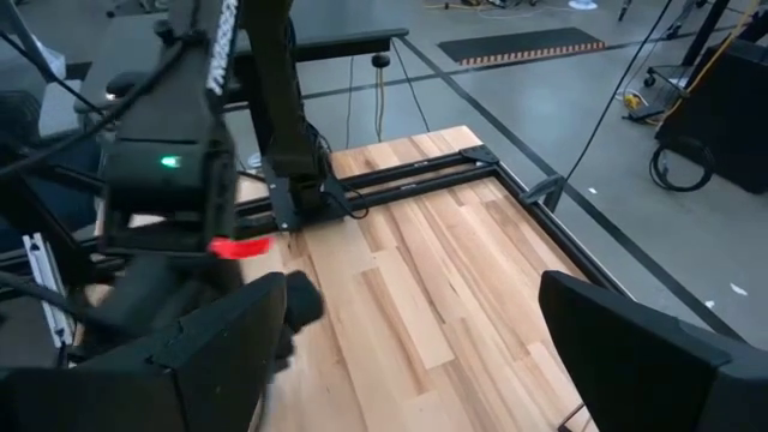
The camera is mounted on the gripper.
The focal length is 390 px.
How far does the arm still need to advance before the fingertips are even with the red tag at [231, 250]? The red tag at [231, 250] is 0.143 meters ahead.
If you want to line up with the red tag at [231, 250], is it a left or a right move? Left, I think.
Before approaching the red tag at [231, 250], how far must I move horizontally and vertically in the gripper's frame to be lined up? It's 0.112 meters to the left and 0.057 meters down in the gripper's frame.
